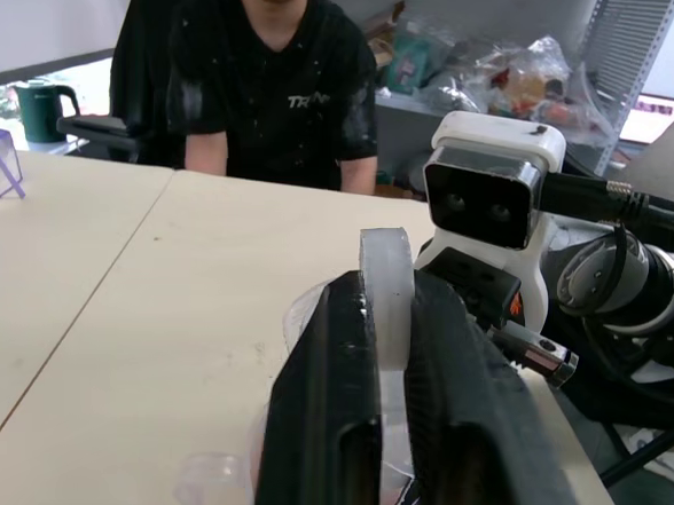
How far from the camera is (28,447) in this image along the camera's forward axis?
248mm

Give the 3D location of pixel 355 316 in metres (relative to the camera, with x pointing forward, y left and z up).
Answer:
(0.079, -0.003, -0.011)

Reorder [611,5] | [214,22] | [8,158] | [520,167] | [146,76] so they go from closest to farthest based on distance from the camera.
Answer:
[520,167], [8,158], [214,22], [146,76], [611,5]

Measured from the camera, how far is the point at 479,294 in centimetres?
18.2

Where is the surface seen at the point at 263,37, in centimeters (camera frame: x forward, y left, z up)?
(83.1, 13.8, 40.2)

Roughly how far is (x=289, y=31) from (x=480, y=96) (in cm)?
76.4

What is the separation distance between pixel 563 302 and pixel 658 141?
33.18 inches

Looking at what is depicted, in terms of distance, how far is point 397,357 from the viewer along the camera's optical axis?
0.274ft

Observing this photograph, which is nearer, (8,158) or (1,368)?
(1,368)

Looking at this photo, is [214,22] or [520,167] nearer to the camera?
[520,167]

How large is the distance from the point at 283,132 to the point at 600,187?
0.788 metres

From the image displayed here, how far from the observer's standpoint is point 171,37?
2.780 feet

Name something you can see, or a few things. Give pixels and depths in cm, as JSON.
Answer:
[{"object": "person", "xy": [274, 78], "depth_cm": 85.3}]

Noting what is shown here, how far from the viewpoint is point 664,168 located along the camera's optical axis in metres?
0.850

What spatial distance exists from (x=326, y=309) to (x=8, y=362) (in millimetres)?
309

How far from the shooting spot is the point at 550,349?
0.180m

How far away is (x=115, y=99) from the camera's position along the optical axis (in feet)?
3.702

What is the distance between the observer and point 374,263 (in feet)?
0.291
